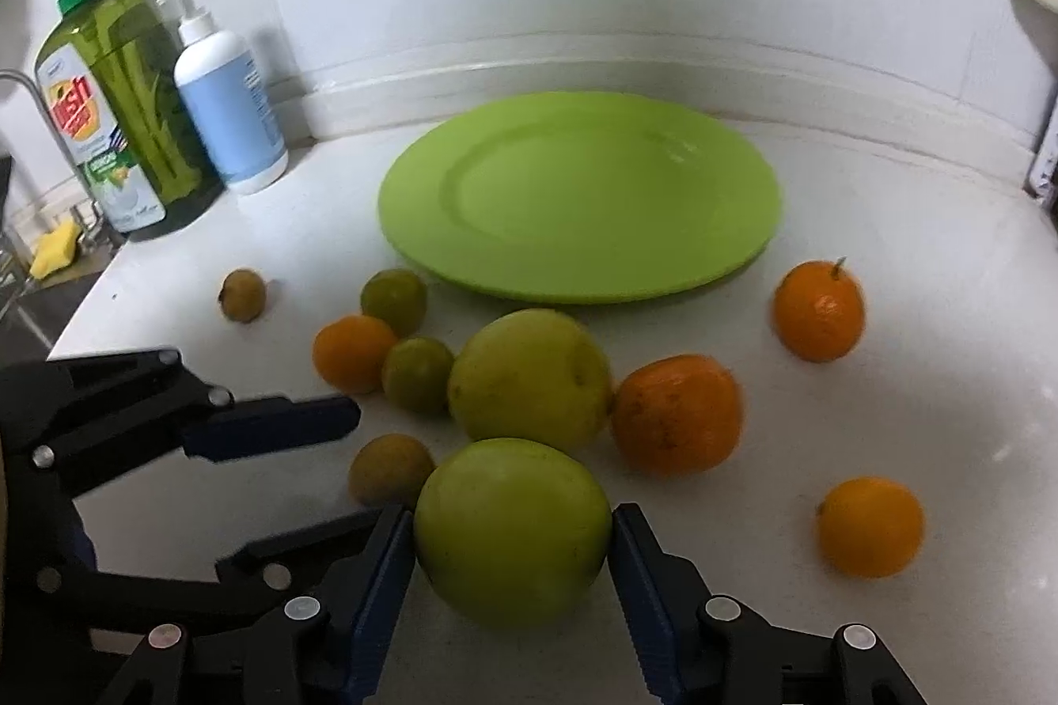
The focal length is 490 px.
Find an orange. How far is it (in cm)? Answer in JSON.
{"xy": [677, 408], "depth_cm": 13.4}
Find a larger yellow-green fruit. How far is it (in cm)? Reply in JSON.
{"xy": [532, 377], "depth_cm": 13.8}
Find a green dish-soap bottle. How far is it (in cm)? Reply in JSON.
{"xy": [145, 137], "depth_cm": 25.5}
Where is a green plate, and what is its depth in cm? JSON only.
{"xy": [545, 198], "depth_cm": 25.5}
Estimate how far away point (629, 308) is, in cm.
20.6
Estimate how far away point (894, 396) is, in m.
0.162
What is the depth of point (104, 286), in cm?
30.0
